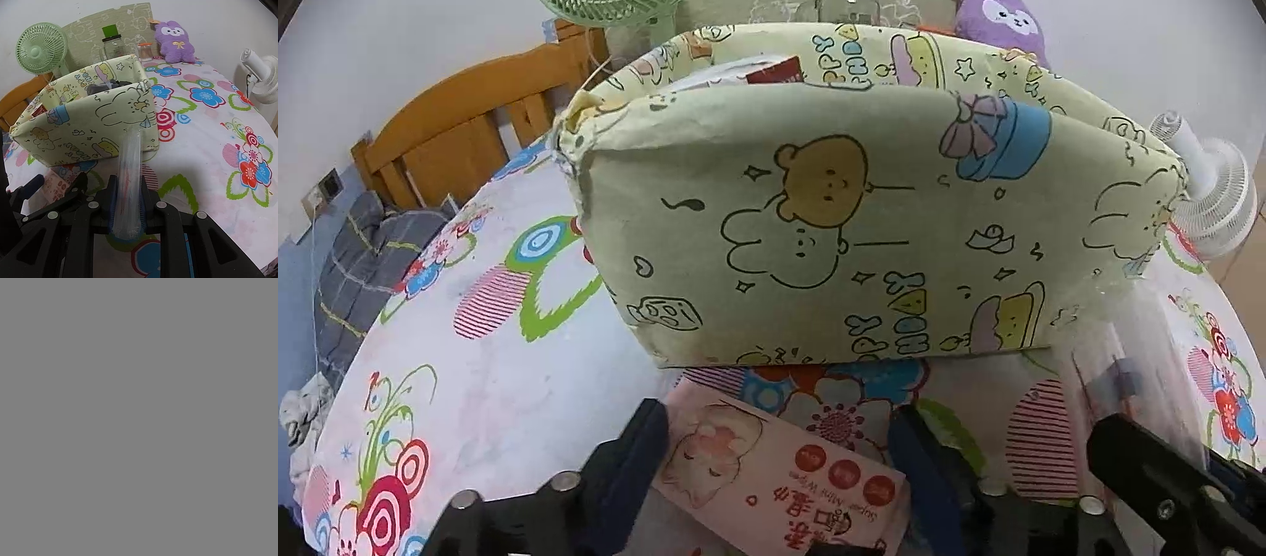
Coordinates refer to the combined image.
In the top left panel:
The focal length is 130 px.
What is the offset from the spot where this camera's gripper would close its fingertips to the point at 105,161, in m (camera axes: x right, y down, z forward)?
(-0.036, -0.012, 0.050)

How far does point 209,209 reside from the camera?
112 millimetres

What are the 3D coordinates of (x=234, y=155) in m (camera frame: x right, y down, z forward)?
(0.133, 0.020, 0.147)

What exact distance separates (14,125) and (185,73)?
0.42m

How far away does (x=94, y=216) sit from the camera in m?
0.07

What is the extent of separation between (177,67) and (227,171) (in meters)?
0.37

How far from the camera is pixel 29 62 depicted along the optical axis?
28.6 centimetres

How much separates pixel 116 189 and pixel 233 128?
0.20 metres

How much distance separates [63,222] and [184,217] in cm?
7.5

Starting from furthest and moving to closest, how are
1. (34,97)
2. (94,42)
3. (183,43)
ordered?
(34,97) > (94,42) > (183,43)

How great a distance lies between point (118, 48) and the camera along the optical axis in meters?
0.39

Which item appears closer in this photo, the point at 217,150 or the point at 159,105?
the point at 217,150

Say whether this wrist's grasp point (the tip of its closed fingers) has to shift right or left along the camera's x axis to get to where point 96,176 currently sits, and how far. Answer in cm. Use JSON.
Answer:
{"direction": "left", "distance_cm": 4.5}

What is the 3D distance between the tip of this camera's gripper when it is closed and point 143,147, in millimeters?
55

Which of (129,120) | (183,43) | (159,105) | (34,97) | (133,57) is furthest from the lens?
(34,97)

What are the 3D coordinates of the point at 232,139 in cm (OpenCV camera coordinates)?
(14.3, -0.2, 16.4)

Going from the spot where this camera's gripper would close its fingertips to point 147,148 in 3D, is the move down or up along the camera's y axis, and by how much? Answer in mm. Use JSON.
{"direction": "up", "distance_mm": 32}

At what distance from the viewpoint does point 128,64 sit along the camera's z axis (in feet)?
0.66

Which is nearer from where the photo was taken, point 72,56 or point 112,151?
point 112,151

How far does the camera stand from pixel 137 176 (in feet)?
0.34

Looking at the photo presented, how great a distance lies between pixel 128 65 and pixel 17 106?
91.4cm

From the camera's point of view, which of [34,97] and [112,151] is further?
[34,97]

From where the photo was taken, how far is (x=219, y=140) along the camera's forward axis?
0.550 ft

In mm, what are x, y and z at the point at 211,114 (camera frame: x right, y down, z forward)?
(129, -44, 205)

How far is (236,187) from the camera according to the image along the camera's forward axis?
11.9 centimetres

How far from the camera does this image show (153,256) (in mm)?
90

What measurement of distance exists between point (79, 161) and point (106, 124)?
0.279ft
